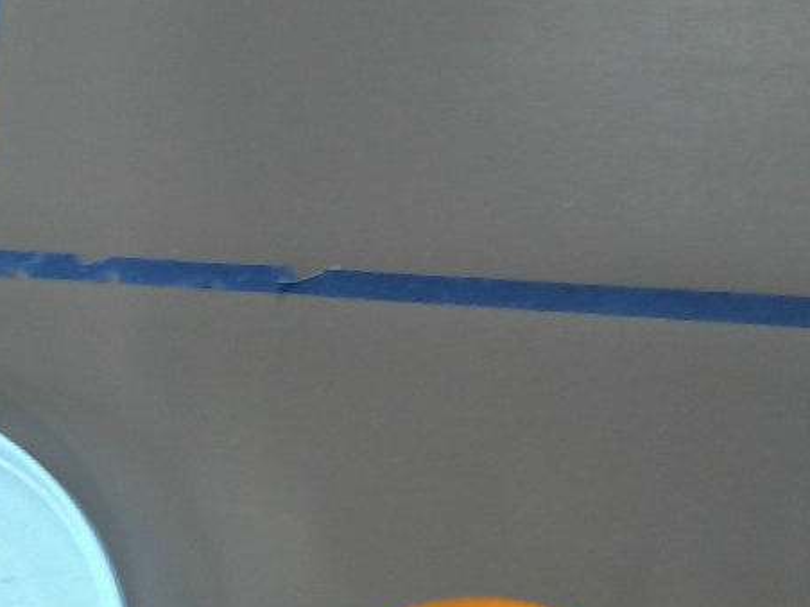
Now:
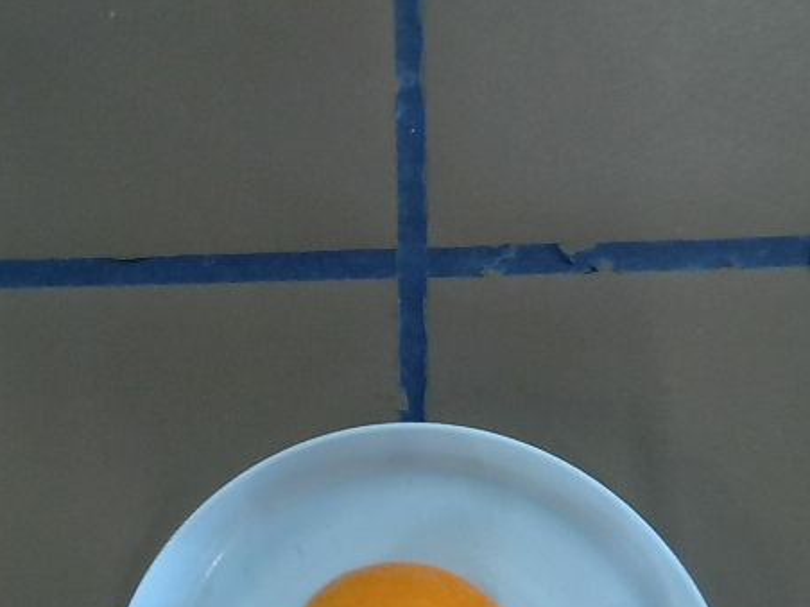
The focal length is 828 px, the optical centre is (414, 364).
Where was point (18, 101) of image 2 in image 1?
out of view
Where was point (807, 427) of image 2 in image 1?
[259, 433]
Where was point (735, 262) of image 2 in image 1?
[219, 284]
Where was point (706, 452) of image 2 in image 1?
[174, 447]
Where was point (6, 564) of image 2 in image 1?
out of view
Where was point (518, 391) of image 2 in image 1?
[29, 380]
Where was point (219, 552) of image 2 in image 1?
out of view
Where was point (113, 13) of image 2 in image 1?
out of view
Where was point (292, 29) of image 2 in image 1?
out of view
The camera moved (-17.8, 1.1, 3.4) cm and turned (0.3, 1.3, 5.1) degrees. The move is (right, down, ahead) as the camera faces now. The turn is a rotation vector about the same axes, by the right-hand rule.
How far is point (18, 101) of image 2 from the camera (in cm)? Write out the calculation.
Match in image 1: out of view, so can't triangulate
Estimated depth ≈ 28.7 cm
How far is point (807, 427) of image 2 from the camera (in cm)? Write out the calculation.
Match in image 1: (259, 433)
Lens distortion: small
With the camera's turn undone = (259, 433) rotated by (-0.3, -1.3, -5.1) degrees = (246, 452)
Parallax in x = 246 - 807 = -561 px
Pixels from centre = 246 - 414 = -168 px
Depth = (focal length × move right - pixels from centre × move ahead) / parallax = (828 × (-17.8) - (-168) × 3.4) / (-561) = (-14738.4 - (-571.2)) / (-561) = -14167.2 / (-561) = 25.3 cm
